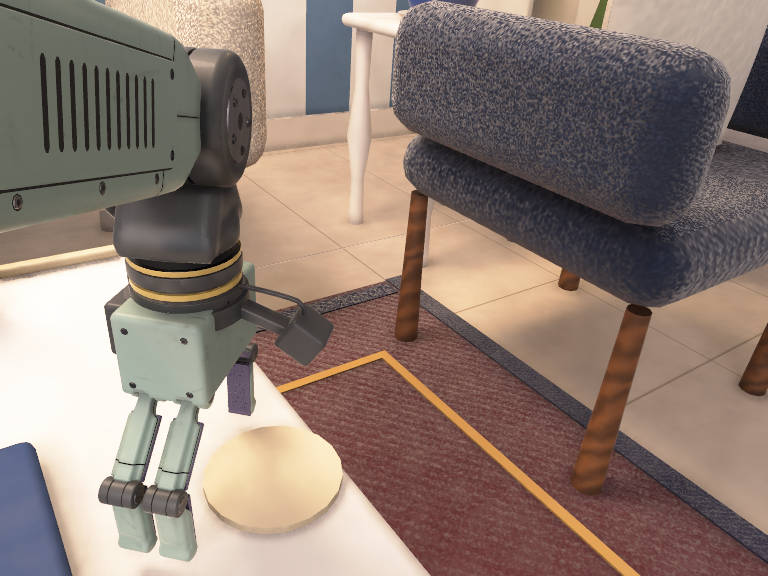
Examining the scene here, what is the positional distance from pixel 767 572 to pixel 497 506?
1.321 ft

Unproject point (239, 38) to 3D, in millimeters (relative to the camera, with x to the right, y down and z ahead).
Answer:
(-262, -453, 1137)

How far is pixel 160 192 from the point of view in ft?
0.809

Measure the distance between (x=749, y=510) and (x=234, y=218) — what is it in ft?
3.551

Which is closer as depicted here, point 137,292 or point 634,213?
point 137,292

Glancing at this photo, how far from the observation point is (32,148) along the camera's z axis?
0.514ft

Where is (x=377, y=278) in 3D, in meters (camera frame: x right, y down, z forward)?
(-0.018, -0.026, 1.699)

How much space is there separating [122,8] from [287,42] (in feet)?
3.569

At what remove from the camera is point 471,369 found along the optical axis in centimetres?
133.5

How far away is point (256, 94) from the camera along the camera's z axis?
1208 mm

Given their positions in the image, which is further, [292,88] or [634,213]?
[292,88]

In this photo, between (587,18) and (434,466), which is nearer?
(434,466)

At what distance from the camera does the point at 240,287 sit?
0.358 m

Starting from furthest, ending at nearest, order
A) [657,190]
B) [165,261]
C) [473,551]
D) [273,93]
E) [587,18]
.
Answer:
[273,93] > [587,18] > [473,551] > [657,190] > [165,261]

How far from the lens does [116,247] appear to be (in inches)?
12.64

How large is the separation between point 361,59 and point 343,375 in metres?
0.956

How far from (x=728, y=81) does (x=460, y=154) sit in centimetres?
48.3

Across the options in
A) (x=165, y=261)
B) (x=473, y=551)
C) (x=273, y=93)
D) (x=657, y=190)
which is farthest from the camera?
(x=273, y=93)

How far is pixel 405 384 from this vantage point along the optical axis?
4.182ft

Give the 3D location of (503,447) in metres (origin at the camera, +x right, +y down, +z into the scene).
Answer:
(0.216, 0.288, 1.132)

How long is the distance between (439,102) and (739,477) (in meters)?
0.851

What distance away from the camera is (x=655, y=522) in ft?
3.293

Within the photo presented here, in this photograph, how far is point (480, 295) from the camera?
1.654m
